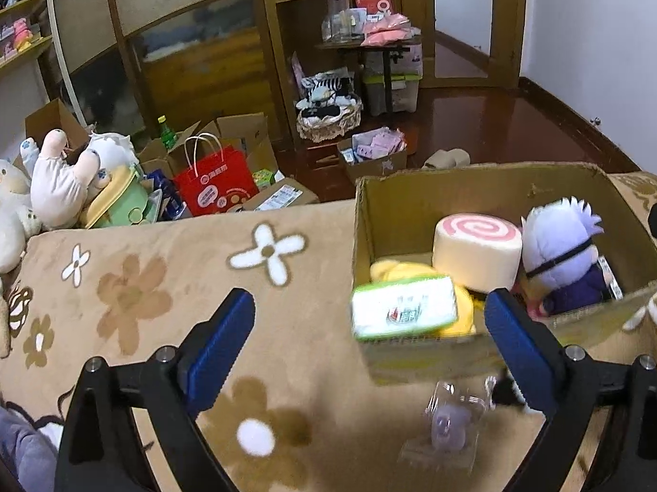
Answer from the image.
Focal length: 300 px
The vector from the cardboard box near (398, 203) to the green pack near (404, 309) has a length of 133 mm.
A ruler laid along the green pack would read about 54 mm.
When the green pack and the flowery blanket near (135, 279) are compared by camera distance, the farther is the flowery blanket.
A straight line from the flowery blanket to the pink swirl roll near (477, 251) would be 424 mm long.
